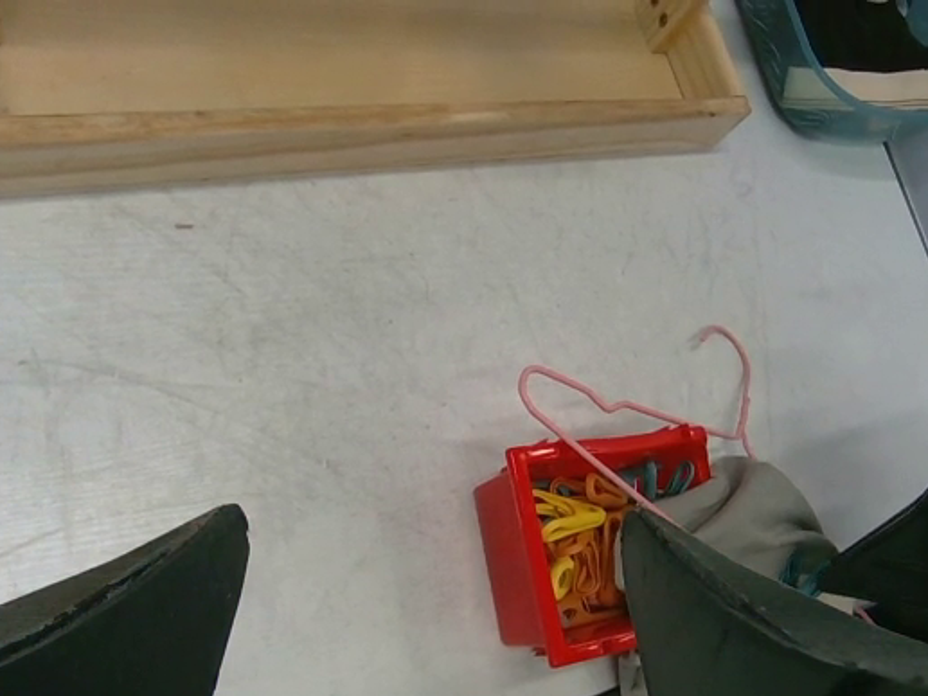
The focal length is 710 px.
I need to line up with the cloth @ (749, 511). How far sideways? right 18.7 cm
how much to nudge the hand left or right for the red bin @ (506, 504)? right 3.0 cm
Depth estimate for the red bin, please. ~41.6 cm
